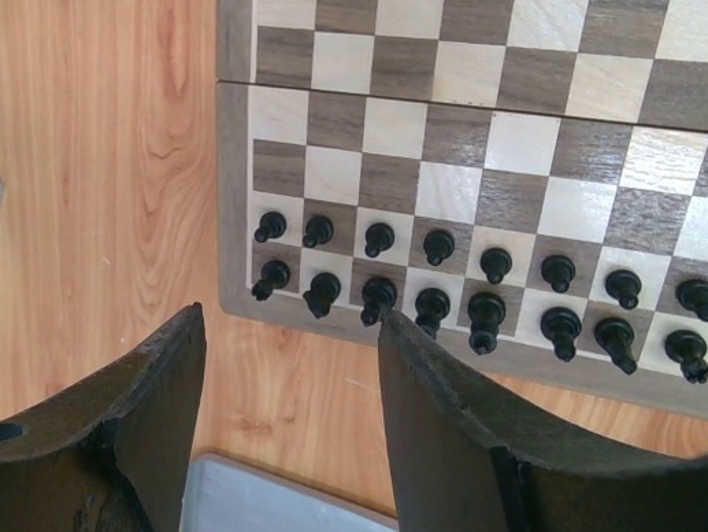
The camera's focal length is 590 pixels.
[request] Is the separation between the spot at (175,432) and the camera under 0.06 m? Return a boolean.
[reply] False
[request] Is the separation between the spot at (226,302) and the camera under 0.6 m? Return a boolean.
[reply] True
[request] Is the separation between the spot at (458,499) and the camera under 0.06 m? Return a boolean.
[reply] False
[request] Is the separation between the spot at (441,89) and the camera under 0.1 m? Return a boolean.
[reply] False
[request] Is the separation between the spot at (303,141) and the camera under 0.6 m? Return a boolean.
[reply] True
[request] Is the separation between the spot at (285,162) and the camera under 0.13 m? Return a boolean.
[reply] False
